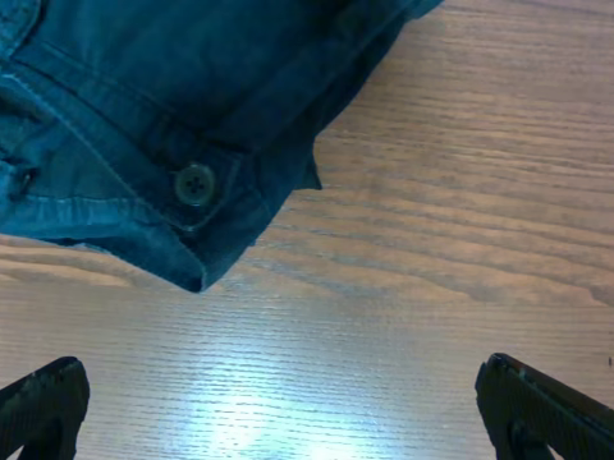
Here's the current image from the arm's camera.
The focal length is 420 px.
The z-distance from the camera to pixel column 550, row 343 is 28.0 cm.
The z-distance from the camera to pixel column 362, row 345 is 27.3 cm.
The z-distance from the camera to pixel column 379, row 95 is 27.5 cm.
